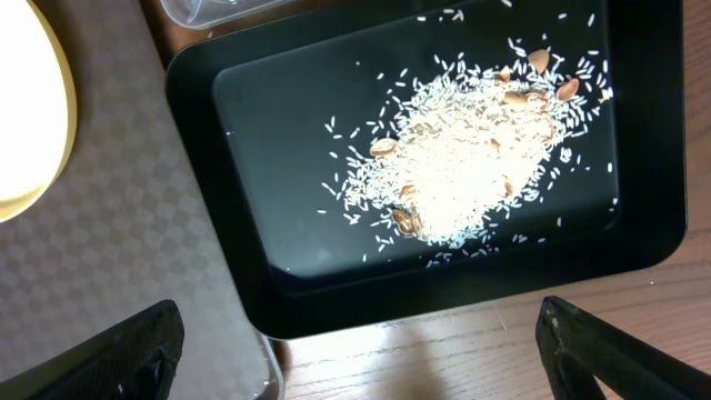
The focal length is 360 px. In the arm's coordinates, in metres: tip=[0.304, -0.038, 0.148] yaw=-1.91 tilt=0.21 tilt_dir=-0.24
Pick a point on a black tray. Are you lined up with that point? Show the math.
Black tray: at (260, 83)
Spot straight below the gripper: (358, 198)
Error right in the image: about -0.063 m
Error up in the image: about 0.076 m
Image right, in the arm's axes = (cos(yaw), sin(yaw)) = (cos(-1.91), sin(-1.91)) = (-0.333, -0.943)
Image up, in the arm's axes = (-sin(yaw), cos(yaw)) = (0.943, -0.333)
Move = error right * image right + error up * image up = -0.063 * (-0.333, -0.943) + 0.076 * (0.943, -0.333) = (0.093, 0.034) m
Target = tip + move = (0.304, -0.038) + (0.093, 0.034) = (0.397, -0.004) m
Length of the move = sqrt(0.093^2 + 0.034^2) = 0.099 m
Lined up (within 0.02 m)? 0.099 >= 0.02, so no
